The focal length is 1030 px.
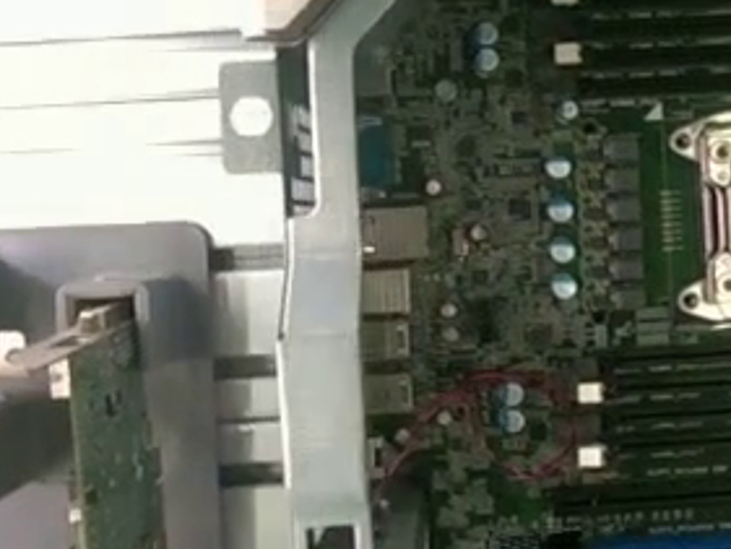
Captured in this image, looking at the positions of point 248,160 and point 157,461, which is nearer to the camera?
point 248,160

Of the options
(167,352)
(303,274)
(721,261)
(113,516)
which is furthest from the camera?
(167,352)

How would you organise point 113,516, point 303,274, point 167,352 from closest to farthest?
point 303,274 < point 113,516 < point 167,352

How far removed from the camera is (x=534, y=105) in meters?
0.352

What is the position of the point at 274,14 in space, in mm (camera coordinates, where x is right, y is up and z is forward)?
(-18, 54, 214)

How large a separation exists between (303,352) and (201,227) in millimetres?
179

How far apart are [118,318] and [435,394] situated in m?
0.108

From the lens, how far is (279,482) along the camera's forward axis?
388 mm

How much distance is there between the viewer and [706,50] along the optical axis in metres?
0.344

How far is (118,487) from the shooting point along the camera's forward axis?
0.330 metres

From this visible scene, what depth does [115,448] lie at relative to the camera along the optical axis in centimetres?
32.9

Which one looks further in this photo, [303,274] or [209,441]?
[209,441]

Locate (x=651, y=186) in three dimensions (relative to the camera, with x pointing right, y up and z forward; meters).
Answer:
(0.100, 0.031, 0.349)

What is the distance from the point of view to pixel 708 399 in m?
0.349

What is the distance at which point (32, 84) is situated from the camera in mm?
390

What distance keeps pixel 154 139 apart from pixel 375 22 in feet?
0.591

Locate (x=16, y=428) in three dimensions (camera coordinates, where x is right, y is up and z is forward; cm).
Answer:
(-11.9, -5.3, 37.2)

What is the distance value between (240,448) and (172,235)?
8.2 cm

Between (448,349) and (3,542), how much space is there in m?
0.177

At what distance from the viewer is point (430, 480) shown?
14.27 inches

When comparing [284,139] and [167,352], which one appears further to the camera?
[167,352]

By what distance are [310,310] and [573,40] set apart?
171mm

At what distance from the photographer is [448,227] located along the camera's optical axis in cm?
35.7
